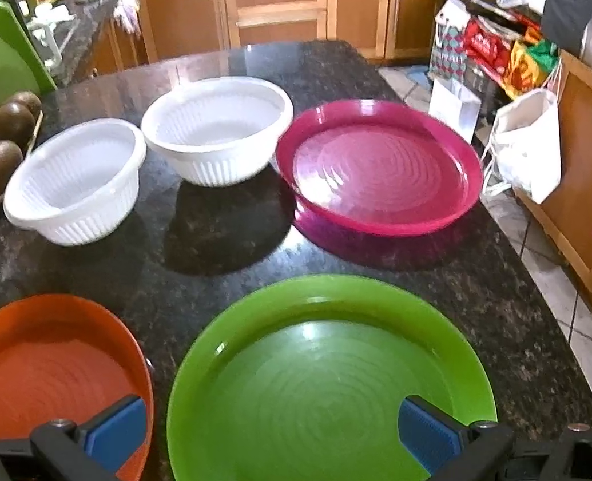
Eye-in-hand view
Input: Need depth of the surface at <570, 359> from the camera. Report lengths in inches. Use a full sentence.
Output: The z-distance from the camera to the surface at <570, 359> is 10.4 in.
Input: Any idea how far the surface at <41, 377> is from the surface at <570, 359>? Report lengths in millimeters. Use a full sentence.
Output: The estimated distance from the surface at <570, 359> to the surface at <41, 377> is 391 mm.
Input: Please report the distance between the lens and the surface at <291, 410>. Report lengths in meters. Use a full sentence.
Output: The surface at <291, 410> lies at roughly 0.243 m from the camera.
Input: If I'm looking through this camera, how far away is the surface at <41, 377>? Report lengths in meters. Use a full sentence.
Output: The surface at <41, 377> lies at roughly 0.255 m from the camera.
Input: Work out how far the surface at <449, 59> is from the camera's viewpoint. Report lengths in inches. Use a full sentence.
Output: The surface at <449, 59> lies at roughly 89.3 in from the camera.
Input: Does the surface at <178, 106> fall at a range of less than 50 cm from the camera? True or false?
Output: True
